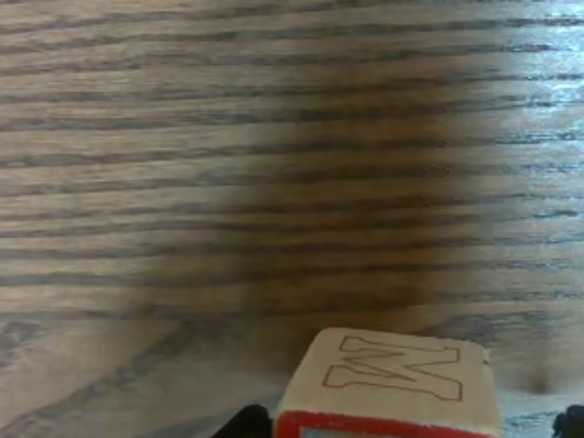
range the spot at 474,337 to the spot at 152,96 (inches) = 2.7
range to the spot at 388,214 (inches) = 4.1
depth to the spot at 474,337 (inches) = 4.0
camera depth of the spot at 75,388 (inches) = 4.9
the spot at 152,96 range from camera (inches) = 4.3
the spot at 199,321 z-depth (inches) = 4.5
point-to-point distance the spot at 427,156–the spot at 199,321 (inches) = 2.0
